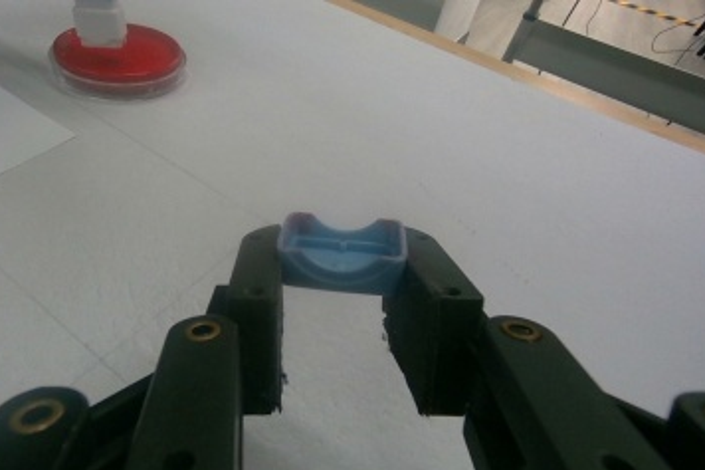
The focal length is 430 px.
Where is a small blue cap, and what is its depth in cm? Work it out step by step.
Position in the image: (339, 254)
Edge pixels: (279, 248), (405, 260)
Span in the image = √((405 - 279)² + (260 - 248)²) = 127 px
Actual span ≈ 2.7 cm
Distance = focal length × actual span / span in the image = 430 × 2.7 / 127 = 9.1 cm
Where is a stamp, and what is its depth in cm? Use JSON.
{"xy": [98, 20], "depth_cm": 23.8}
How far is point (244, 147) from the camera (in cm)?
24.0
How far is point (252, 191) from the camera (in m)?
0.216
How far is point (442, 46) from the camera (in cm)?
45.8
